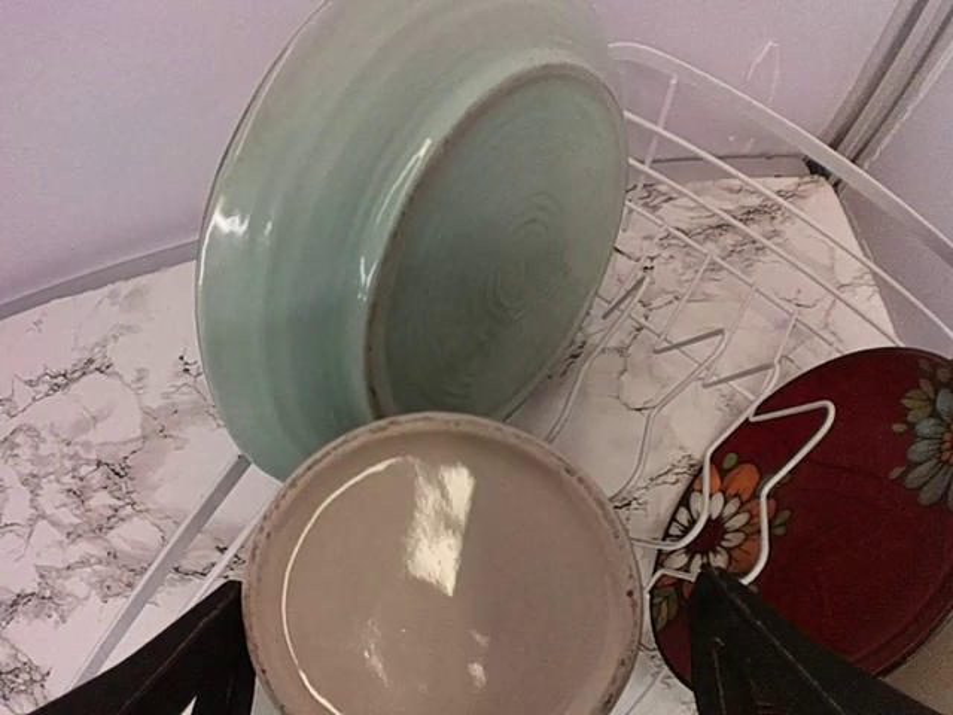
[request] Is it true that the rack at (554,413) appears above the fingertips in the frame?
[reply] Yes.
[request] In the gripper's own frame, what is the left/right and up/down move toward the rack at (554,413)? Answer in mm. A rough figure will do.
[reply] The in-plane displacement from the gripper axis to the rack at (554,413) amounts to 46 millimeters to the right and 54 millimeters down.
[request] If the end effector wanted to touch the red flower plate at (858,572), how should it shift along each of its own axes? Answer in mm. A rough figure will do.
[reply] It's 129 millimeters to the right, 31 millimeters down and 17 millimeters forward in the gripper's frame.
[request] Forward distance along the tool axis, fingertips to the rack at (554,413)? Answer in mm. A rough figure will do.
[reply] It's 159 millimeters.
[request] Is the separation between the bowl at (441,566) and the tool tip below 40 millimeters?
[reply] Yes.
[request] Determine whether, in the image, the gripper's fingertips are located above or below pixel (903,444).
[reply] In the image, the gripper's fingertips are below pixel (903,444).
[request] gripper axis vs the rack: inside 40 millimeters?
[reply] No.
